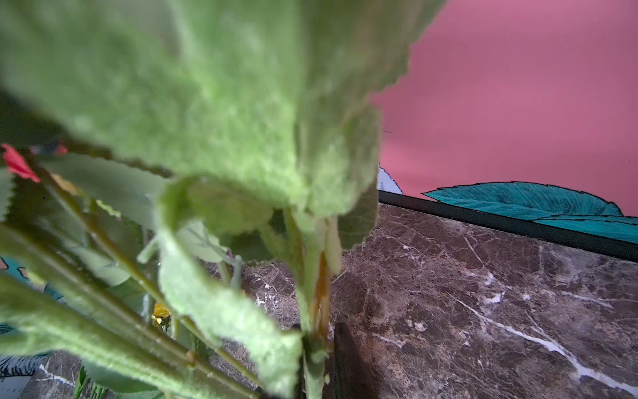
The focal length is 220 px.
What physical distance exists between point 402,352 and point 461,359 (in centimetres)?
7.3

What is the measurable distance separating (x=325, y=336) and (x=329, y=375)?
1.9 cm

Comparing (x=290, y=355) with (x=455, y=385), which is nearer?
(x=290, y=355)

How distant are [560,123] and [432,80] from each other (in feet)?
0.453

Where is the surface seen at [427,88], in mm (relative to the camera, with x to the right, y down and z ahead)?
(132, -128, 263)

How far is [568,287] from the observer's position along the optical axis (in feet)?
0.975

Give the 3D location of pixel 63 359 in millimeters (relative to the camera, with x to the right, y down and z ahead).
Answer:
(-505, 287, 444)

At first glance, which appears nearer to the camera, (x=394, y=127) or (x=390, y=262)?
(x=394, y=127)

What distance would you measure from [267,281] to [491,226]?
38.8 cm

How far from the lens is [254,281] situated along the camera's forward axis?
41.5 centimetres

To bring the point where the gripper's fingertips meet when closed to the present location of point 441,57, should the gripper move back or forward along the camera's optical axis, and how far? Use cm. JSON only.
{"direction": "forward", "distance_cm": 13.7}

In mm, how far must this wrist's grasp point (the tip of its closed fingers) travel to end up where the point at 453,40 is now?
269

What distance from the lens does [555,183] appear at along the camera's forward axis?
0.295 meters

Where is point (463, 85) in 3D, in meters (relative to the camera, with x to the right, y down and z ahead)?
(0.163, -0.123, 0.245)

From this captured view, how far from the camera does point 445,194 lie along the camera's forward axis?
1.297 ft

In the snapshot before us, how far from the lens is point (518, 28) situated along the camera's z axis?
19.2cm

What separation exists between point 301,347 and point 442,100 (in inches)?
11.64

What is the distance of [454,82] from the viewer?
0.246m

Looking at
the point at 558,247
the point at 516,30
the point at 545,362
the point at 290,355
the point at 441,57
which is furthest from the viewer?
the point at 558,247

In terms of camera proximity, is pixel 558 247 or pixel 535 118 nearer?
pixel 535 118

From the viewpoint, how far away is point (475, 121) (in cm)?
27.2

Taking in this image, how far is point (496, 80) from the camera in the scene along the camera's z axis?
0.750 feet

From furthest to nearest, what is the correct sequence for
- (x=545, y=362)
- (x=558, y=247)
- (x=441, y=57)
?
(x=558, y=247) → (x=545, y=362) → (x=441, y=57)

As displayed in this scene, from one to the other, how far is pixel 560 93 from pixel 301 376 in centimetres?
32.1

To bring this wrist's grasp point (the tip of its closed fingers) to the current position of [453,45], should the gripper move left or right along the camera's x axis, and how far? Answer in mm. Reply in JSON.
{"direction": "right", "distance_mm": 135}

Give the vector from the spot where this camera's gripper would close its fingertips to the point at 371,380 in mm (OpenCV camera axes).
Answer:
(75, 173, 210)

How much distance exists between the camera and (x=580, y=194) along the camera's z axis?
0.293m
